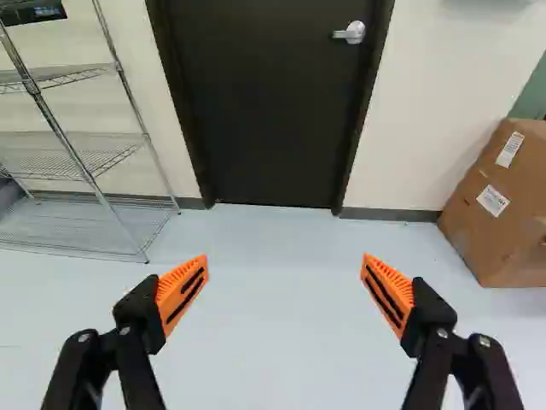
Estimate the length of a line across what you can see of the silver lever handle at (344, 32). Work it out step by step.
Actual size ~ 13.7 cm
Opposite edges: (333, 32), (365, 32)
Size in pixels = 365 - 333 = 32 px
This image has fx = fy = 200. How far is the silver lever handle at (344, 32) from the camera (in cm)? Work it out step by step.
Distance from the camera = focal length * actual size / size in pixels = 200 * 13.7 / 32 = 85.6 cm
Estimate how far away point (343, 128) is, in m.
1.118
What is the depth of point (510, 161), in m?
0.878
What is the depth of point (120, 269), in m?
1.046
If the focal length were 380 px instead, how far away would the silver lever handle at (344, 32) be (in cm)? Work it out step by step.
Distance from the camera = focal length * actual size / size in pixels = 380 * 13.7 / 32 = 162.7 cm
